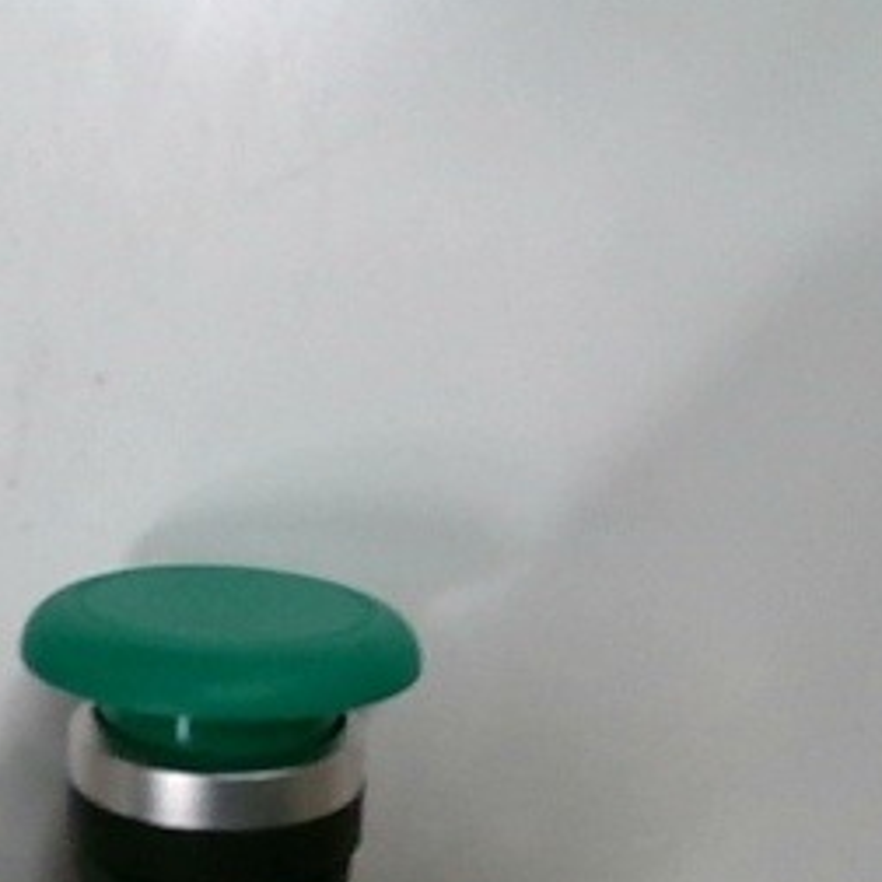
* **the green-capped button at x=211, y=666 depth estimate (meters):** 0.12
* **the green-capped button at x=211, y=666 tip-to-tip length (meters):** 0.03
